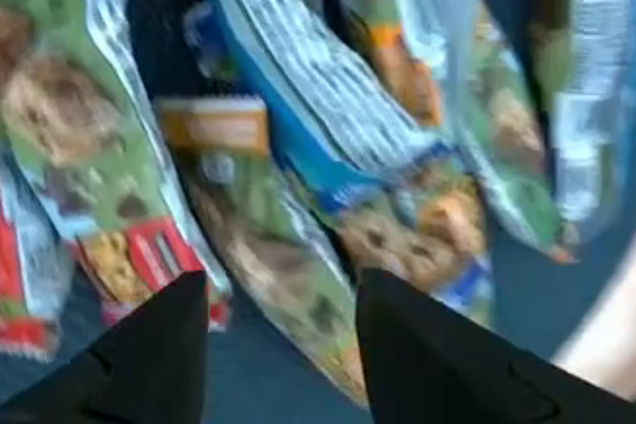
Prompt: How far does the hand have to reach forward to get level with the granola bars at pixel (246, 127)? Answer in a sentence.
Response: Along where the gripper points, the separation between its tips and the granola bars at pixel (246, 127) is 0.063 m.

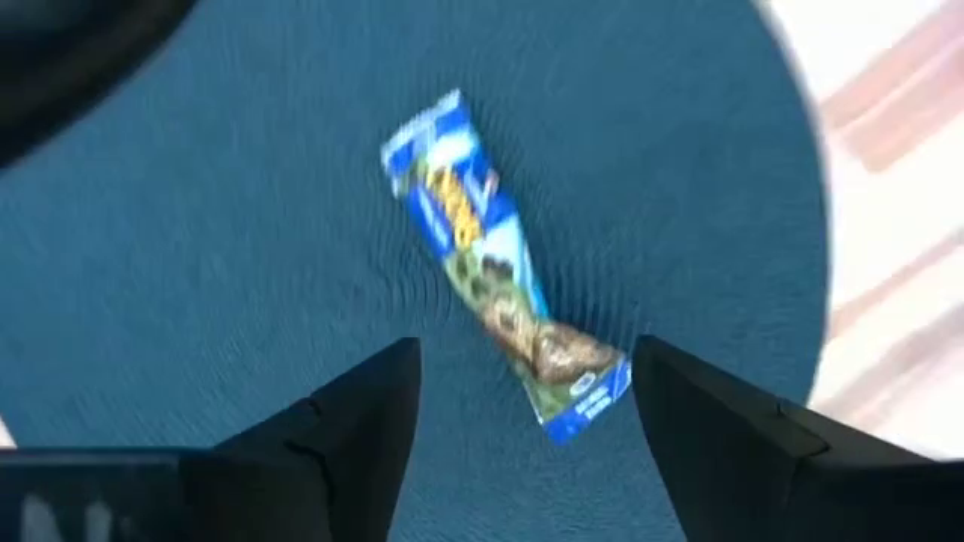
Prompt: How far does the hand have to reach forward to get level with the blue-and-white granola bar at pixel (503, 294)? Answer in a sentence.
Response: Along where the gripper points, the separation between its tips and the blue-and-white granola bar at pixel (503, 294) is 0.081 m.

